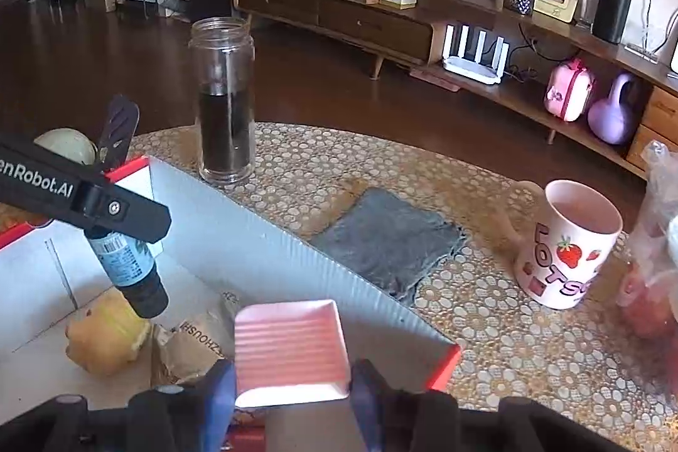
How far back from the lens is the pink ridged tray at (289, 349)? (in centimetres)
It's about 15.6 cm away.
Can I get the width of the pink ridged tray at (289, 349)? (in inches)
About 1.5 in.
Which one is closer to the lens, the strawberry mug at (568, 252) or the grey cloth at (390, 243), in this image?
The strawberry mug is nearer the lens.
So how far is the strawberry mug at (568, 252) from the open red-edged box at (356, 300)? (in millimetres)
Just about 213 mm.
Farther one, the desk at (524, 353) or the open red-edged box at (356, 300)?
The desk, by depth.
